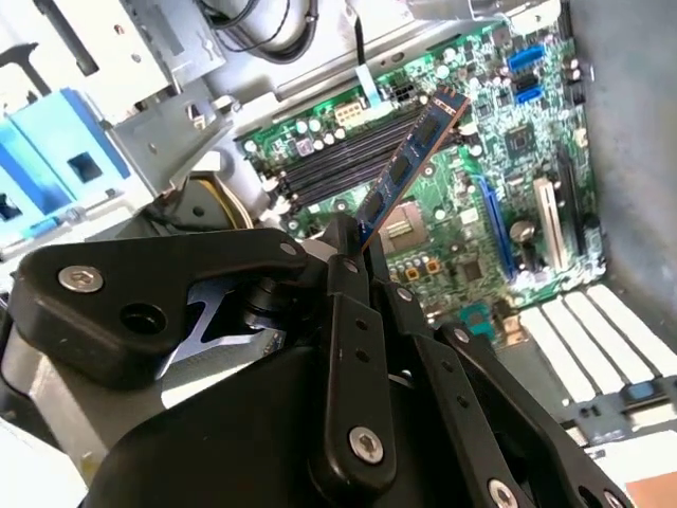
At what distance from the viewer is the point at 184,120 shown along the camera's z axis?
0.248 metres

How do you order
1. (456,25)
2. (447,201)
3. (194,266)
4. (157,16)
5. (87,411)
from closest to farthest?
(87,411), (194,266), (157,16), (456,25), (447,201)

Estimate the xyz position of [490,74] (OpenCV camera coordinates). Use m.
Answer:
(0.109, -0.128, 0.296)

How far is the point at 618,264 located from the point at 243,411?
1.277 feet

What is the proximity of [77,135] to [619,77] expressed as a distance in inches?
11.82

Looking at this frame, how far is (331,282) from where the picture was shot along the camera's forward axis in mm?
109

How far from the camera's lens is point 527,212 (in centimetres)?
35.0

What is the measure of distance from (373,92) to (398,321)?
21.7 centimetres

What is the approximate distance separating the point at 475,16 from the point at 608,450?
0.268 m

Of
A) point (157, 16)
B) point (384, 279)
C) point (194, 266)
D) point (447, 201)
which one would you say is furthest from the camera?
point (447, 201)

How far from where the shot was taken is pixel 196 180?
0.342m

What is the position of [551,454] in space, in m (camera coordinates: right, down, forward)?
(0.043, 0.040, 0.082)

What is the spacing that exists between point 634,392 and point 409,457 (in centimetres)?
30.0

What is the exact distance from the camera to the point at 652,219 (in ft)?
0.935

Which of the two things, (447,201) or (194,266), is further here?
(447,201)

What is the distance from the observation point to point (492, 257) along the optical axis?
370 millimetres

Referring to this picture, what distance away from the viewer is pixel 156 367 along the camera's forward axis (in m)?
0.068

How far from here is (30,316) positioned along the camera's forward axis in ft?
0.211

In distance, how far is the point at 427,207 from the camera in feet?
1.137

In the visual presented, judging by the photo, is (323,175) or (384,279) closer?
(384,279)

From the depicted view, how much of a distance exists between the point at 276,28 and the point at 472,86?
0.145 m

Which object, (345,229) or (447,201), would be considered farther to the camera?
(447,201)

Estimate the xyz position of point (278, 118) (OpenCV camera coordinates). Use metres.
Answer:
(-0.045, -0.103, 0.318)
